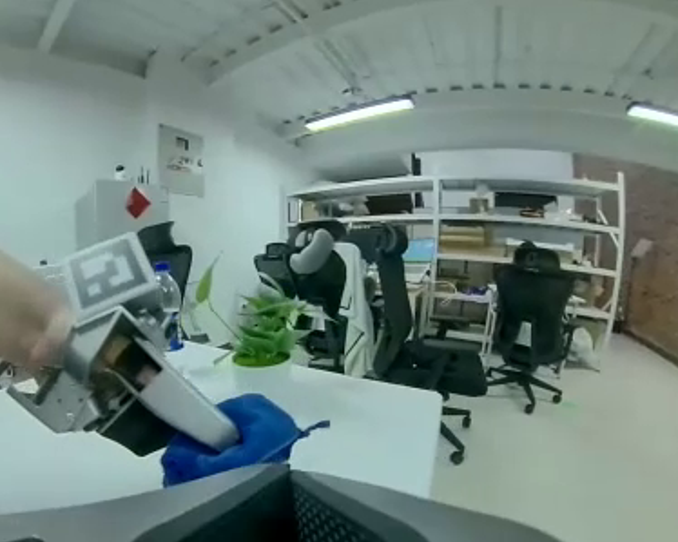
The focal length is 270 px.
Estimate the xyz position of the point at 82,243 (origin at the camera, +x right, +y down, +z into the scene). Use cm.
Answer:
(-166.6, -27.1, 137.6)

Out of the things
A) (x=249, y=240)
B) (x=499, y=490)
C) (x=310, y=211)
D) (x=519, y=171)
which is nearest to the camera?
(x=499, y=490)

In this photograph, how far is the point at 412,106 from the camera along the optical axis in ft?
8.39

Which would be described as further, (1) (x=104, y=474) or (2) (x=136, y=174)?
(2) (x=136, y=174)

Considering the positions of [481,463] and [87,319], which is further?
[481,463]

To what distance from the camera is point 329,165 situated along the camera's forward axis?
4.29 meters

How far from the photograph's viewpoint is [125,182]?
1405 millimetres

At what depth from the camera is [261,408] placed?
0.17 m

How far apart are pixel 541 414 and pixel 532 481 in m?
0.71

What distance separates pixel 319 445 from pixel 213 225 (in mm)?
2604

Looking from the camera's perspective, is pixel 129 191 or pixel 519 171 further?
pixel 519 171

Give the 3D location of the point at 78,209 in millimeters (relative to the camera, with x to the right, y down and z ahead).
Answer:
(-1721, -521, 1397)

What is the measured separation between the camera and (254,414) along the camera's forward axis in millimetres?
168

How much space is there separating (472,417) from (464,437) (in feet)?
0.76

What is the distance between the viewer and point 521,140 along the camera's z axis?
10.019 feet

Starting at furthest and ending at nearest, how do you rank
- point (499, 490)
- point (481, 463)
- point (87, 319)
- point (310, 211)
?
point (310, 211) → point (481, 463) → point (499, 490) → point (87, 319)

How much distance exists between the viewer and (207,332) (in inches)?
96.82

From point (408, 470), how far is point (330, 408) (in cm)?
16.8

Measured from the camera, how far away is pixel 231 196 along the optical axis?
2.73 m

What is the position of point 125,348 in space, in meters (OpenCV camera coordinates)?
(-0.143, 0.047, 0.145)

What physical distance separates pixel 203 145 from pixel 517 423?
10.960 ft

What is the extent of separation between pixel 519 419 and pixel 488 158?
16.130 feet

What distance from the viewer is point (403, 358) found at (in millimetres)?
1307
